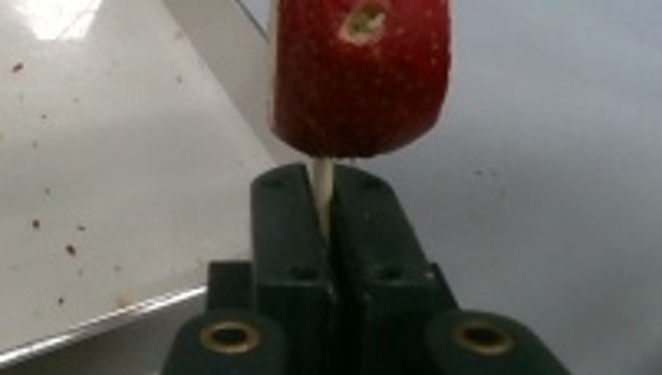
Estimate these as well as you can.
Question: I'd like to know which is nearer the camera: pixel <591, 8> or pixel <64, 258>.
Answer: pixel <64, 258>

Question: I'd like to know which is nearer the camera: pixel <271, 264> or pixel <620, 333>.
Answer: pixel <271, 264>

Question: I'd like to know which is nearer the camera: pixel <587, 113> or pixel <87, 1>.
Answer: pixel <87, 1>

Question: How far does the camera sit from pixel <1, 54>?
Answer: ~16.3 cm

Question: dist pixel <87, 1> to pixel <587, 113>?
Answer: ~18.5 cm

